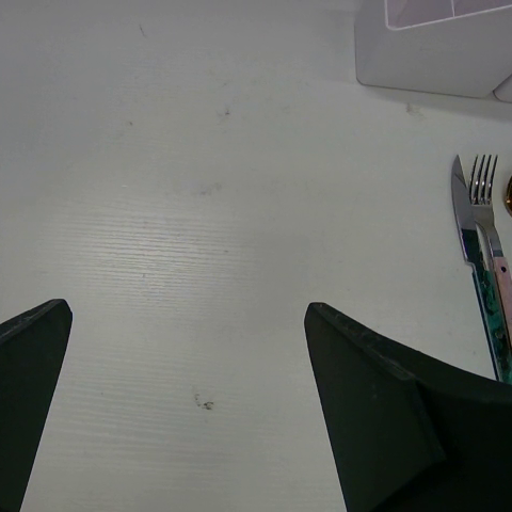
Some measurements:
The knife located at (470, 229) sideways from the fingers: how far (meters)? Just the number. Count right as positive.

0.253

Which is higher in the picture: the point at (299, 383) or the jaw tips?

the jaw tips

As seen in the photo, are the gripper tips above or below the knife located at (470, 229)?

below

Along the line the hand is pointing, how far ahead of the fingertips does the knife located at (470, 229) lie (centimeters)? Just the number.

18.6

